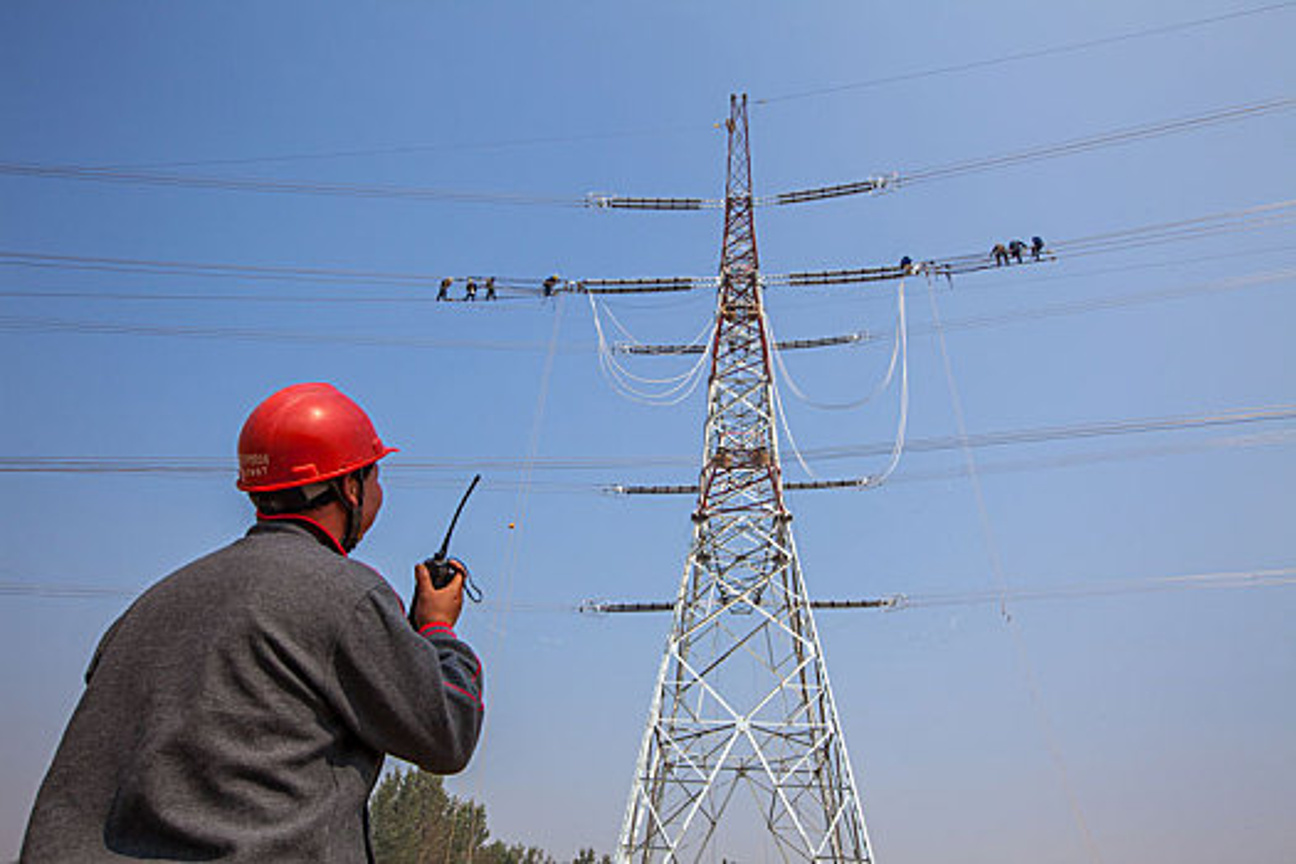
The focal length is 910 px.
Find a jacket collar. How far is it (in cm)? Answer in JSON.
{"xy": [299, 527], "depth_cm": 147.0}
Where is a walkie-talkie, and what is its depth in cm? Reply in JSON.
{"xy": [443, 559], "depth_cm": 171.4}
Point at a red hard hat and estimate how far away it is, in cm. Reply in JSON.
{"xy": [304, 440], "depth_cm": 152.0}
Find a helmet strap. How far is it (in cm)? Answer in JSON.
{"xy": [354, 509], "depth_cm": 157.8}
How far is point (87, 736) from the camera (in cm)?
123.7
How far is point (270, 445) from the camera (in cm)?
150.5
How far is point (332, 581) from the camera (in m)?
1.329
